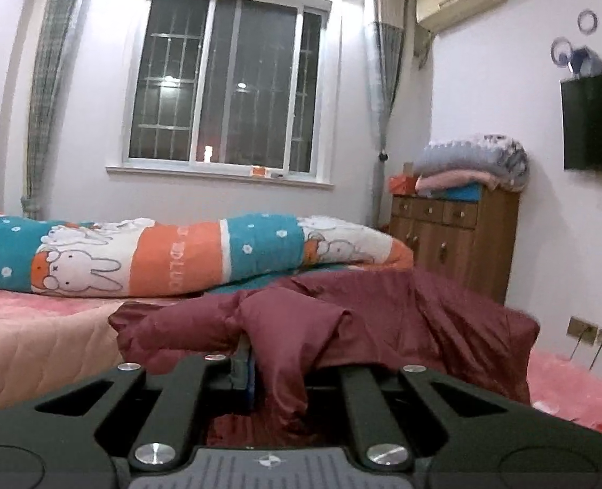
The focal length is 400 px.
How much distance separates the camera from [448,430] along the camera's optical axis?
6.7 cm

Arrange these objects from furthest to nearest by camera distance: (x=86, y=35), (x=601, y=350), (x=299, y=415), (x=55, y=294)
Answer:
(x=86, y=35), (x=601, y=350), (x=55, y=294), (x=299, y=415)

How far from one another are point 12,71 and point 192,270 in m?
1.89

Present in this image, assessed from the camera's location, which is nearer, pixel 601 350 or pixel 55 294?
pixel 55 294

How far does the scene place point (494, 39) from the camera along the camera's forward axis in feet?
6.09

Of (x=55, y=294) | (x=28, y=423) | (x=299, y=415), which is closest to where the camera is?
(x=28, y=423)

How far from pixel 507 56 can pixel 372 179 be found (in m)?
1.24

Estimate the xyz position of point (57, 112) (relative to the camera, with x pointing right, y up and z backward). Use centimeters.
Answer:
(-145.7, 80.2, -197.5)

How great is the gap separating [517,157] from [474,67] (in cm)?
73.7

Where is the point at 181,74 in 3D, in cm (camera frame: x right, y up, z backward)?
(-77.1, 111.4, -235.1)

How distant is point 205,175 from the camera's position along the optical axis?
7.850 ft

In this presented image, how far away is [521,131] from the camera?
68.82 inches

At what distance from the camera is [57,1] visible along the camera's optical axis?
173.5cm

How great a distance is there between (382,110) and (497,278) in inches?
52.91

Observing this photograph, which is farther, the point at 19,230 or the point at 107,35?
the point at 107,35

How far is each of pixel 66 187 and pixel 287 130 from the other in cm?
149.2

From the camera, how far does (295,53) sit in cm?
253.2

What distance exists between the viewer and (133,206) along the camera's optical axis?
2.29 m

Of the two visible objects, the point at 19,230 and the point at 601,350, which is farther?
the point at 601,350

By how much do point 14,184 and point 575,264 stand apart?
2985 millimetres

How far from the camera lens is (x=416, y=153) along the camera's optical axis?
2.63 meters

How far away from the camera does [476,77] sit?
2047 millimetres

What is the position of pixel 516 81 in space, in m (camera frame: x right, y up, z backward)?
(1.147, 0.848, -1.745)
